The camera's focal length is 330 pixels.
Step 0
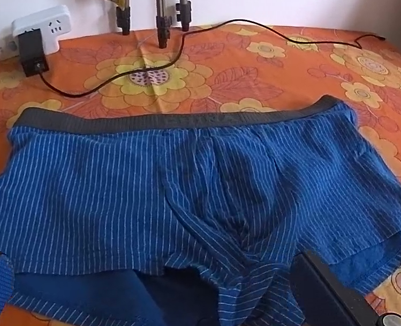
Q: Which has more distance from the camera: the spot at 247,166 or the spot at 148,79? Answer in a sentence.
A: The spot at 148,79 is the more distant one.
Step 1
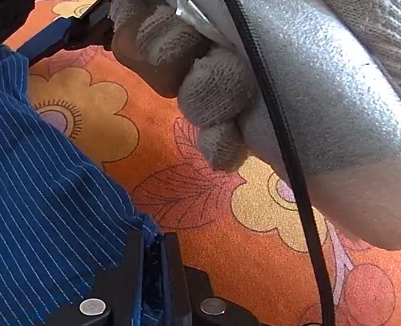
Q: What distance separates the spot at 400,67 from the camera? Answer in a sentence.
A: It's 78 mm away.
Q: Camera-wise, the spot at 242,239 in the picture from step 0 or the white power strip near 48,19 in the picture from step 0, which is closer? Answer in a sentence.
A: The spot at 242,239 in the picture from step 0 is nearer.
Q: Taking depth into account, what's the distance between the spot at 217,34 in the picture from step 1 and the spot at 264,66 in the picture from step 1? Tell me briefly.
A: Looks like 18 mm.
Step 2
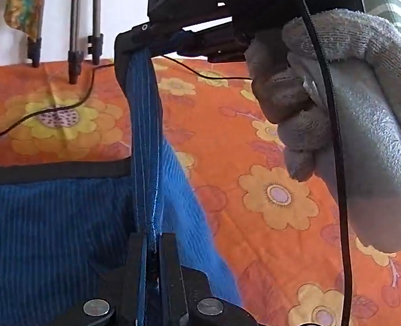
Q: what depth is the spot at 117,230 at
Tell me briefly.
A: About 261 mm from the camera.
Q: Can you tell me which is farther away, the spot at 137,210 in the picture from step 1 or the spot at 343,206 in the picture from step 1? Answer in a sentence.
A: The spot at 137,210 in the picture from step 1 sits farther back.
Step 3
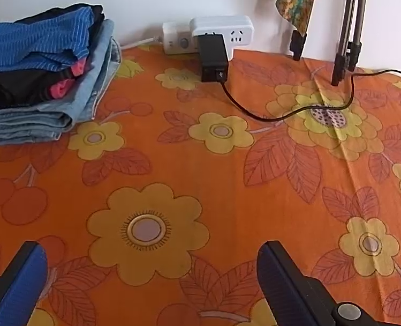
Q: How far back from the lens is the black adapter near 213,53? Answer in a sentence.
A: I'd estimate 437 mm.
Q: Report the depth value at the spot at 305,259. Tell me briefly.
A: About 261 mm from the camera.
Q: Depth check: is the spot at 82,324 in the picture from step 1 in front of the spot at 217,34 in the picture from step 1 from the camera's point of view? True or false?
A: true
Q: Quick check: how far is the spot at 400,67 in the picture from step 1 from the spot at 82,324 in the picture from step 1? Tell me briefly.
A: Looks like 106 mm.
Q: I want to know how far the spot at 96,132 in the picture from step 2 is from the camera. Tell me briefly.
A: Roughly 384 mm from the viewpoint.
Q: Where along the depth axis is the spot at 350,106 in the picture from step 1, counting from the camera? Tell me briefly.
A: Around 80 mm.
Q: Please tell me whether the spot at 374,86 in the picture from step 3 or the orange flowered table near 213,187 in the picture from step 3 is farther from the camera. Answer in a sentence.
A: The spot at 374,86 in the picture from step 3 is the more distant one.
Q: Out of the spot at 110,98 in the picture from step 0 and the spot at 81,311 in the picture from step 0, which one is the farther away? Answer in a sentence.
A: I'd go with the spot at 110,98 in the picture from step 0.
